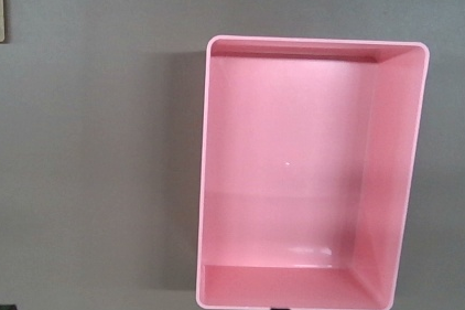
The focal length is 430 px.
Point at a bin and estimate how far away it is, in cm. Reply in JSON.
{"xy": [304, 171], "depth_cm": 58.4}
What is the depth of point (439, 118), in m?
0.569
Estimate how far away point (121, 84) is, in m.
0.564
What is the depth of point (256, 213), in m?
0.597
